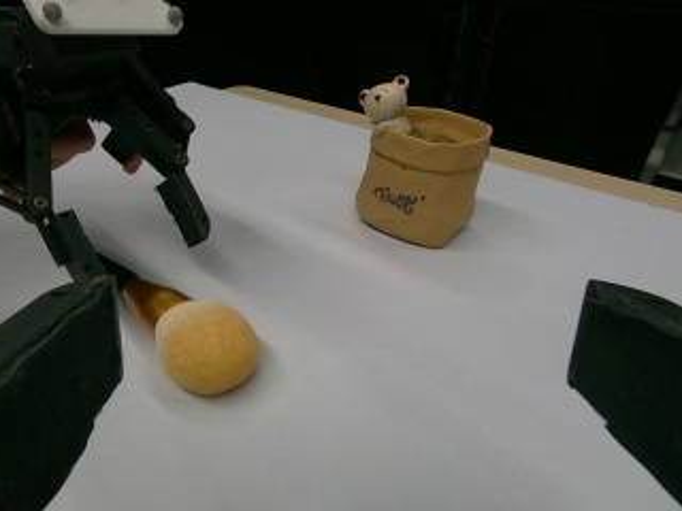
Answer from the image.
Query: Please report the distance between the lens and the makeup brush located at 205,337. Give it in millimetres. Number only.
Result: 211
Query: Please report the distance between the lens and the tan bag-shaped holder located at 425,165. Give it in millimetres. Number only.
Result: 292
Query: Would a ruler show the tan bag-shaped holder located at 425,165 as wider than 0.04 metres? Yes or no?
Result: Yes
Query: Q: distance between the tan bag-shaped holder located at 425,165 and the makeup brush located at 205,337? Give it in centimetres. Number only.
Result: 17.4
